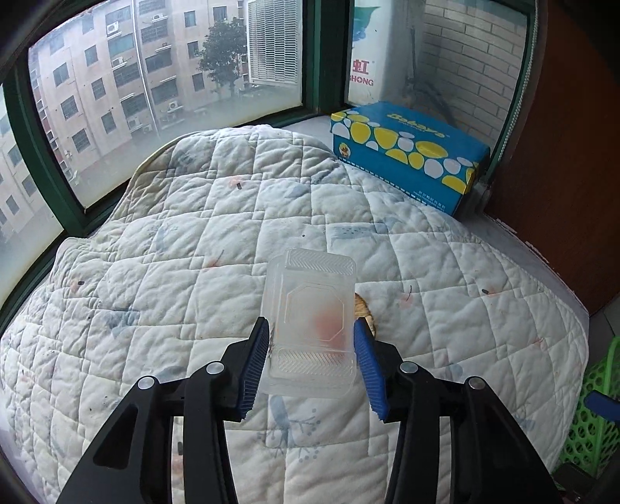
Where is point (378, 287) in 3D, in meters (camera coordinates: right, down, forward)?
(0.066, 0.023, 0.220)

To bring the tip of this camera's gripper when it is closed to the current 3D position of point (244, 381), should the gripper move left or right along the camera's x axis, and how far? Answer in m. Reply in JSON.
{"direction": "left", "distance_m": 0.022}

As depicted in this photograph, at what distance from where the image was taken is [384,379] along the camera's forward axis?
7.2 cm

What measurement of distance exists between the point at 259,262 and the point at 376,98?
2.392 ft

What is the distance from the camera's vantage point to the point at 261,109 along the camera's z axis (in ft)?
1.518

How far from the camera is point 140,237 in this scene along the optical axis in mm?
264

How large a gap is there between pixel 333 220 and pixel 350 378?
0.188 meters

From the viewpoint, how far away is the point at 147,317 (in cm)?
20.0

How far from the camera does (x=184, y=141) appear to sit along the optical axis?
326 millimetres

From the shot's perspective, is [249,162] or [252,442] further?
[249,162]

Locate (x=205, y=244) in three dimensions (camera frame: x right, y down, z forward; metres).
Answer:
(-0.120, -0.023, 0.256)

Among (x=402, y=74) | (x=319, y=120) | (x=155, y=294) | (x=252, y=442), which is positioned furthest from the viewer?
(x=402, y=74)

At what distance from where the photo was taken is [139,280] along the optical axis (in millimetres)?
226

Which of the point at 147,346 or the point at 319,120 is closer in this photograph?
the point at 147,346

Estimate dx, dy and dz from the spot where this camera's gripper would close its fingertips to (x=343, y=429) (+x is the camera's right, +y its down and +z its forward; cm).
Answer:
(2.6, 9.0, 1.6)

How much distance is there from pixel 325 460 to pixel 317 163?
0.362 m

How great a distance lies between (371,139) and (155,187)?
0.331 meters

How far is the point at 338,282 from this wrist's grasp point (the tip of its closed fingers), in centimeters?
2.9

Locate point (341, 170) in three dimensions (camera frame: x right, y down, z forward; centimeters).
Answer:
(4.8, -14.0, 33.7)

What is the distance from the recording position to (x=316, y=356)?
126mm

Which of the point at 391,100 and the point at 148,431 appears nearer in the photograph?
the point at 148,431

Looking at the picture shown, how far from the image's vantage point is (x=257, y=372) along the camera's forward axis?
91 mm

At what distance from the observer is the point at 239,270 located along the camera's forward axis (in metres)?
0.235

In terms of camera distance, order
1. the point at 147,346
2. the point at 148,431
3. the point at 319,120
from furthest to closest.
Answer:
the point at 319,120 → the point at 147,346 → the point at 148,431

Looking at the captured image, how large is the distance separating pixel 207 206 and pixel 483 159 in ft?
1.281

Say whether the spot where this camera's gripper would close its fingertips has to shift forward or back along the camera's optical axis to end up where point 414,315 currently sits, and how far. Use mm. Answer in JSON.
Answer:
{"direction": "forward", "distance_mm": 72}

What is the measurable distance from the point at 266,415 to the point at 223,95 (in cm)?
53.4
